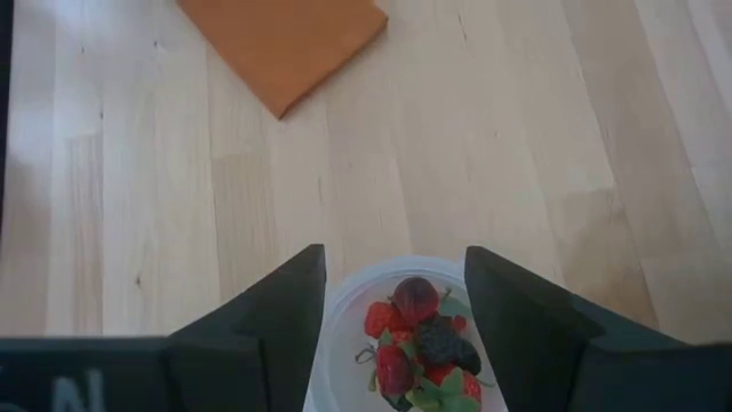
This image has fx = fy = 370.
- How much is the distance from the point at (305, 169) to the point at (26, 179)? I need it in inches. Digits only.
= 9
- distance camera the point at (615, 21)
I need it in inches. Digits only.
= 10
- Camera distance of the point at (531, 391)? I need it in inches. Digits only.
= 3
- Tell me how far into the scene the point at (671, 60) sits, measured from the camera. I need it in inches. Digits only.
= 10
